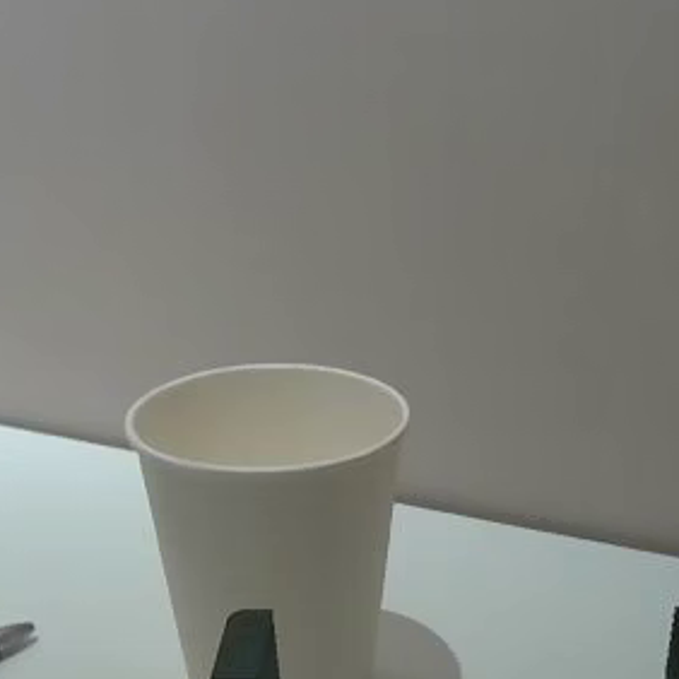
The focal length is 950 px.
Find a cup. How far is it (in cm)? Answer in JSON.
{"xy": [229, 506], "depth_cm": 26.9}
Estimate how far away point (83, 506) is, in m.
0.484
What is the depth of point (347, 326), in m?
0.470
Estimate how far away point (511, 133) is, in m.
0.403
